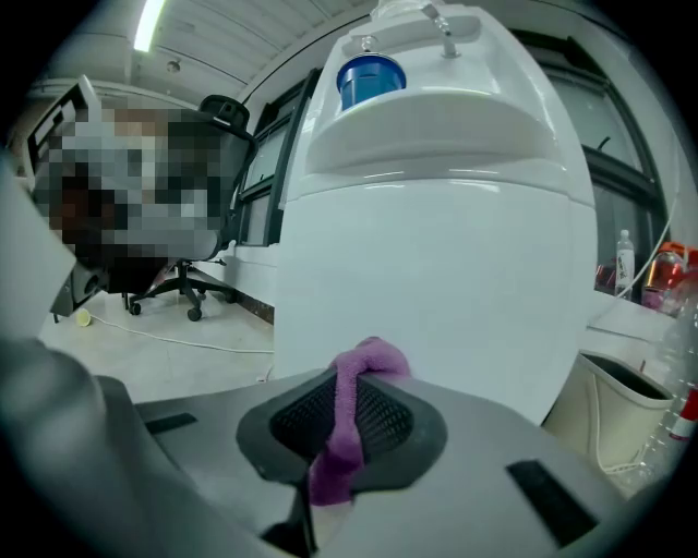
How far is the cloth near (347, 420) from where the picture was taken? 8.7 cm
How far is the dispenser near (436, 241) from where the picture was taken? 9.7 cm
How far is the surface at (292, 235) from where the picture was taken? 17.0 cm
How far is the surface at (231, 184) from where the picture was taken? 71.9 cm
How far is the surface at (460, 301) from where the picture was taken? 9.0 cm
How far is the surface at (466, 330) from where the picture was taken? 8.8 cm
